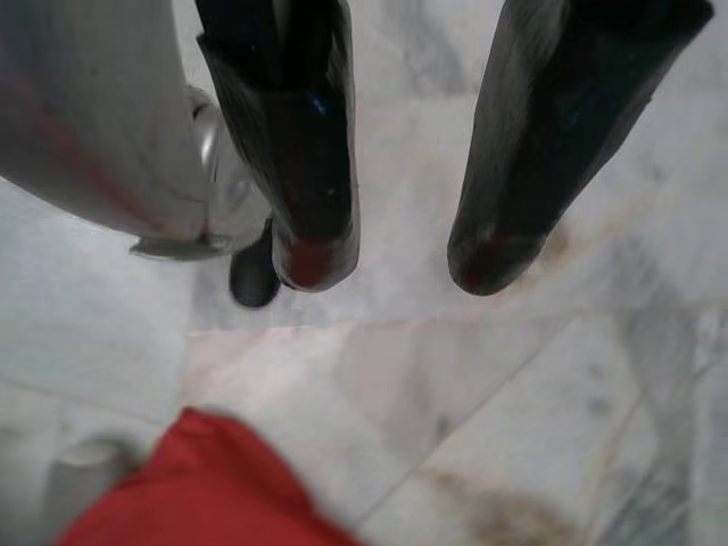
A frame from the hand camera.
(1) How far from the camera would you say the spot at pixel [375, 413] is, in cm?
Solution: 60.7 centimetres, roughly.
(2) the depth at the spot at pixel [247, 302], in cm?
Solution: Somewhere near 56.9 centimetres.
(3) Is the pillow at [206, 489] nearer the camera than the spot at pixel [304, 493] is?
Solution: yes
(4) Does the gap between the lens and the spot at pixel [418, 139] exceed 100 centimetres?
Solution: no
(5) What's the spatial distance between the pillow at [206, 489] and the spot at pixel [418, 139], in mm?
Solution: Approximately 508 millimetres.
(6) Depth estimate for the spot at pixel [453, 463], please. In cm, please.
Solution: Close to 61.2 centimetres.
